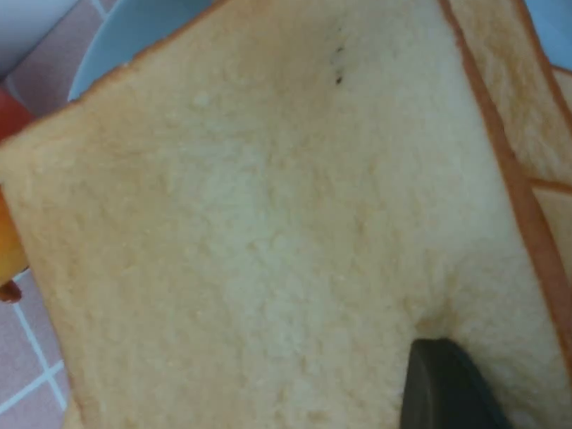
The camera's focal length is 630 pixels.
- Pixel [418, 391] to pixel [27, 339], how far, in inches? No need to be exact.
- 7 in.
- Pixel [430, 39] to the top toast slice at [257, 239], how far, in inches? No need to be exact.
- 2 in.
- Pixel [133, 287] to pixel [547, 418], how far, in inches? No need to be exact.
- 3 in.
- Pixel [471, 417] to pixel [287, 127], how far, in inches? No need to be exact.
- 2 in.
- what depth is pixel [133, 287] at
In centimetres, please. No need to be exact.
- 13 cm.
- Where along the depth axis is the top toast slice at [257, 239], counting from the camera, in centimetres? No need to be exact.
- 12 cm.
